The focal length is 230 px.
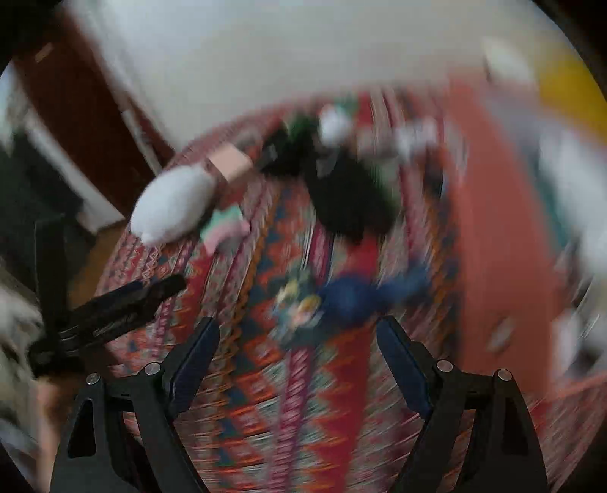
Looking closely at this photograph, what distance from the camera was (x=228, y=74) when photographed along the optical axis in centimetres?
53.7

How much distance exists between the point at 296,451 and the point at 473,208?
0.951 ft

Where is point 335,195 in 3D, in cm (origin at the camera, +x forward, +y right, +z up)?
(27.9, 4.6, 7.7)

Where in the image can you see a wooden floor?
(95, 258)

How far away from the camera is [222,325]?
0.868 ft

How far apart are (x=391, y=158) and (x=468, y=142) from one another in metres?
0.140

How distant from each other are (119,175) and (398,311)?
1.893 metres

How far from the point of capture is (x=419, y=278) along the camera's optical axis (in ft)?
0.717

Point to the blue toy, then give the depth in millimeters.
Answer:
(352, 296), 196 millimeters

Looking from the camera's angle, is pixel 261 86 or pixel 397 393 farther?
pixel 261 86

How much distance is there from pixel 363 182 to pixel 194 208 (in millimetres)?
254

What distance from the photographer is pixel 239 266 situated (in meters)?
0.303

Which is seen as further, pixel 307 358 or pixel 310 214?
pixel 310 214

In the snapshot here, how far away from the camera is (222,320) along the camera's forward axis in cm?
26.9

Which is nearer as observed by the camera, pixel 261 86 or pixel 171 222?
pixel 171 222

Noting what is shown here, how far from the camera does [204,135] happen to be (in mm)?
658

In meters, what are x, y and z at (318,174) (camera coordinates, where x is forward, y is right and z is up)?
(0.302, 0.027, 0.114)

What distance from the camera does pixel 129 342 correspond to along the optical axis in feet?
0.985

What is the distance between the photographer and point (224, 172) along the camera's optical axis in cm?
37.8
